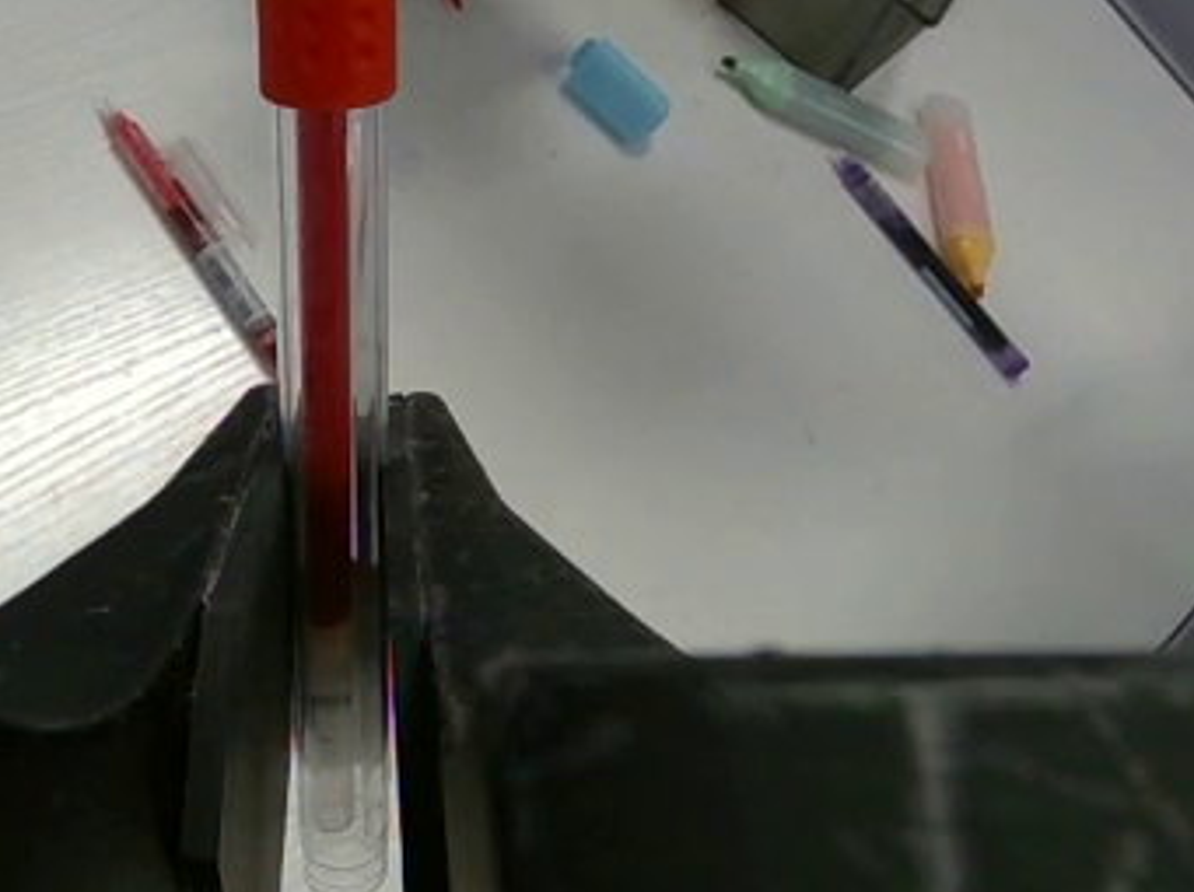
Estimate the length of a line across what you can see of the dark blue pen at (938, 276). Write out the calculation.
True size ≈ 11.6 cm
Endpoints: (839, 159), (1022, 376)
Size in pixels = sqrt((1022 - 839)^2 + (376 - 159)^2) = 284 px
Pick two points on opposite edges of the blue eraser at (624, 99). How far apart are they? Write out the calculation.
True size ≈ 4.3 cm
Endpoints: (575, 56), (657, 128)
Size in pixels = sqrt((657 - 575)^2 + (128 - 56)^2) = 109 px
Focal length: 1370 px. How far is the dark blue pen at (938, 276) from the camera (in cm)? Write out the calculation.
Depth = focal length * true size / size in pixels = 1370 * 11.6 / 284 = 56.0 cm
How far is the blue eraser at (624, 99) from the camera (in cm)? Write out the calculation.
Depth = focal length * true size / size in pixels = 1370 * 4.3 / 109 = 54.0 cm
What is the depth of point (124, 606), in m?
0.086
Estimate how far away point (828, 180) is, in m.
0.580
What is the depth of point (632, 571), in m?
0.453
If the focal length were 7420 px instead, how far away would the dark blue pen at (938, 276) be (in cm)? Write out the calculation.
Depth = focal length * true size / size in pixels = 7420 * 11.6 / 284 = 303.1 cm
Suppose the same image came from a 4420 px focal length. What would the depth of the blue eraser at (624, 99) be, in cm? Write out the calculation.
Depth = focal length * true size / size in pixels = 4420 * 4.3 / 109 = 174.4 cm
